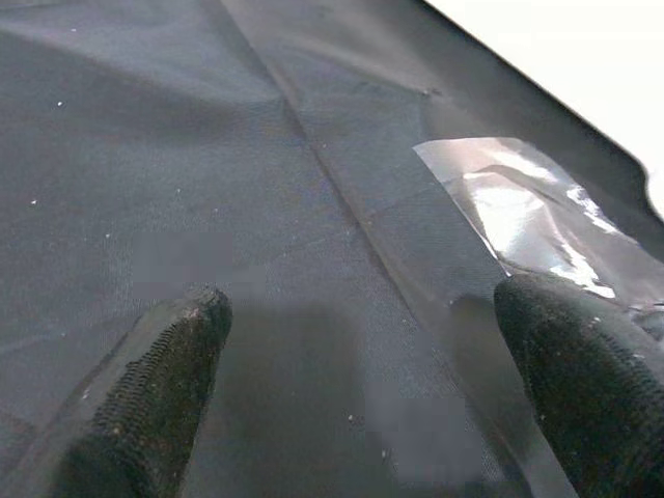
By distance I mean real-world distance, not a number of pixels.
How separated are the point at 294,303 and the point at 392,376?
0.038 meters

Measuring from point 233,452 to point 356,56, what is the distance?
21.0 centimetres

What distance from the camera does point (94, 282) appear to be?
0.447 ft

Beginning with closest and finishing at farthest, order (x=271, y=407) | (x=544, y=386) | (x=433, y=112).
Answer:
(x=544, y=386)
(x=271, y=407)
(x=433, y=112)

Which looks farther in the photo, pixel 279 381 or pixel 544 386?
pixel 279 381

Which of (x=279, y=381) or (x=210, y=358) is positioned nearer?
(x=210, y=358)

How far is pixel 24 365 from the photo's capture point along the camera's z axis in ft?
0.390

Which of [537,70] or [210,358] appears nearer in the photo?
[210,358]

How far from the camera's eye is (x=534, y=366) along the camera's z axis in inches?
3.29

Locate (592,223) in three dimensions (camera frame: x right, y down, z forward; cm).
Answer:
(10.3, -1.0, 16.6)

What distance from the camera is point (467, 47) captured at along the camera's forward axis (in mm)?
261

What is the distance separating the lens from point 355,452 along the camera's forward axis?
108 millimetres

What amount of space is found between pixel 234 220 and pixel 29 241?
0.070 metres

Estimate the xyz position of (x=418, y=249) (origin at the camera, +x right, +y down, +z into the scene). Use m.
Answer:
(0.030, 0.000, 0.150)

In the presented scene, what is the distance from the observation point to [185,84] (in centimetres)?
20.1

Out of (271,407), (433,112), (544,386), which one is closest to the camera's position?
(544,386)

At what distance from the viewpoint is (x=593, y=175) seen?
0.189 meters

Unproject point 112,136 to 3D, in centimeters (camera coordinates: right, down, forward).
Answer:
(-9.4, -4.8, 17.8)

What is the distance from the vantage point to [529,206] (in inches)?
6.55

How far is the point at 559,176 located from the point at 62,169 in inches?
8.14

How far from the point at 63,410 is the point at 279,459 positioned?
0.194ft

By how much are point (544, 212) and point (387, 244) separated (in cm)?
6.7

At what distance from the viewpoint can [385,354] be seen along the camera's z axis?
4.96 inches
